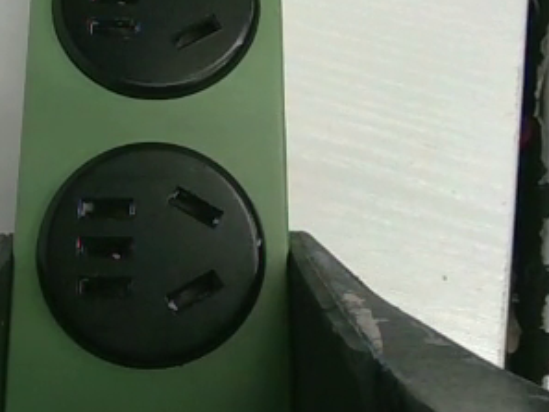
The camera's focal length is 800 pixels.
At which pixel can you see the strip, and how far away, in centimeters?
(152, 100), 13.6 centimetres
